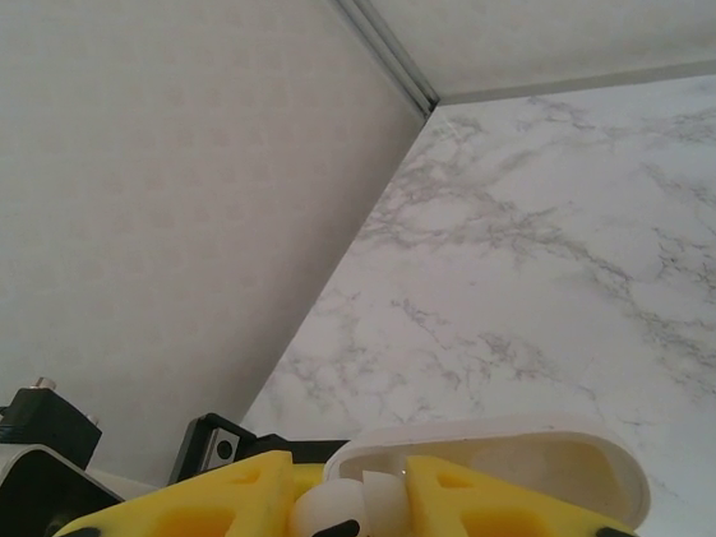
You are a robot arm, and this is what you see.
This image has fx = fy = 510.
Work out how much farther point (255, 271) lies from the camera than the white earbud at pixel (342, 526) does. I need it in centimeters. Return JSON.
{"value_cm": 64.9}
I'm wondering how far the open lid at pixel (539, 466) is from the white earbud at pixel (342, 526). I need it in centimeters. Return JSON.
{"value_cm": 3.9}
The open lid at pixel (539, 466) nearer to the lens than point (280, 416)? Return JSON.
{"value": true}
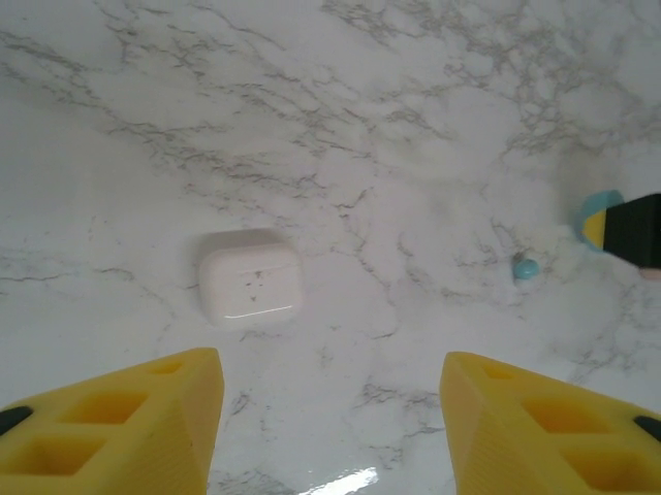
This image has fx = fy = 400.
Work out how much farther the white case at pixel (251, 276) lies from the camera than point (177, 403) does. I need it in centimeters. Return JSON.
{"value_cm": 14.8}
I'm wondering how far the white case at pixel (251, 276) is from point (68, 81). I need it in centimeters. Return JSON.
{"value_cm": 13.9}
Point (242, 241) nearer to the lens than point (491, 111)? Return JSON.
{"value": true}
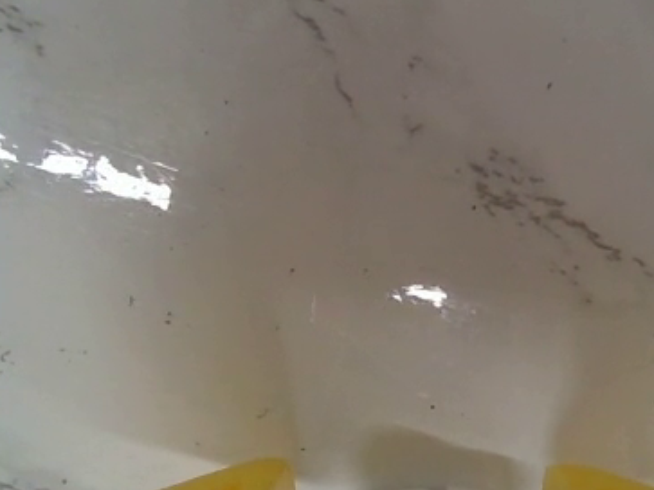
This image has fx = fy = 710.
I'm wondering how far point (47, 449) is from point (161, 166). I need it in centimeters. Return JSON.
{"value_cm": 4.8}
Point (161, 166) nearer to the lens than point (105, 485)? Return JSON.
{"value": true}
